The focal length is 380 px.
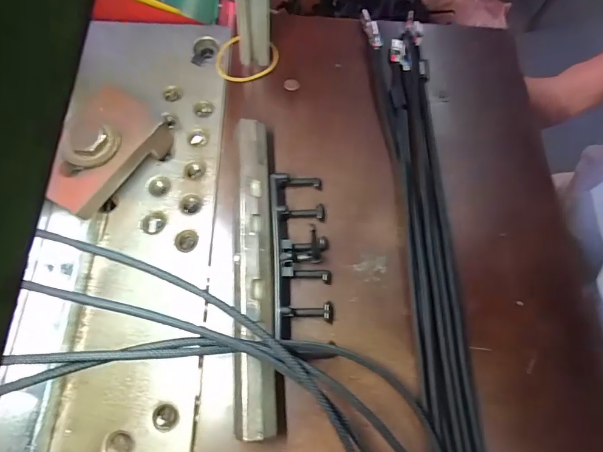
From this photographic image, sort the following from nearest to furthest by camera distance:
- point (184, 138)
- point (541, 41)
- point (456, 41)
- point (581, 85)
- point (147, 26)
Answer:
point (184, 138)
point (147, 26)
point (456, 41)
point (581, 85)
point (541, 41)

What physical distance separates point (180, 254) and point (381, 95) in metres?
0.178

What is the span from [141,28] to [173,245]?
174 millimetres

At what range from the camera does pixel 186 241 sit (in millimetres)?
233

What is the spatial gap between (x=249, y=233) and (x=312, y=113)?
4.08 inches

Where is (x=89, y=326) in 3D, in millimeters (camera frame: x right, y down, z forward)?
(-117, 55, 209)

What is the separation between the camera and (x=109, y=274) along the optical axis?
21.9 centimetres

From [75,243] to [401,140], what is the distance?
0.204 metres

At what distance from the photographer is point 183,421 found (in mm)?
199

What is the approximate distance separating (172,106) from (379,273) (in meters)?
0.180

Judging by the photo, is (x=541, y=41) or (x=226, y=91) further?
(x=541, y=41)

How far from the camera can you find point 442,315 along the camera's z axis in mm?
227

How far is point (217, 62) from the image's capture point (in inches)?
10.77

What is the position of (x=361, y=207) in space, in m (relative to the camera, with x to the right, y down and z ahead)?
(0.038, -0.012, 0.245)

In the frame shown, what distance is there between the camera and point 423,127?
0.268m

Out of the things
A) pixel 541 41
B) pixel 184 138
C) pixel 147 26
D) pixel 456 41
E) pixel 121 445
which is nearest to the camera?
pixel 121 445

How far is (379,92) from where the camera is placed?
0.275 meters

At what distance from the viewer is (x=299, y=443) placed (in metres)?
0.197

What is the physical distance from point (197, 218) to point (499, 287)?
0.189 metres

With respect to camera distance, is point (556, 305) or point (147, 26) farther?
point (147, 26)

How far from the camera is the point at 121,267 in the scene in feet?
0.725

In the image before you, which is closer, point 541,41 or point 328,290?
point 328,290

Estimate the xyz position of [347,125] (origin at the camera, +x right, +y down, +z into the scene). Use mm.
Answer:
(32, -70, 263)
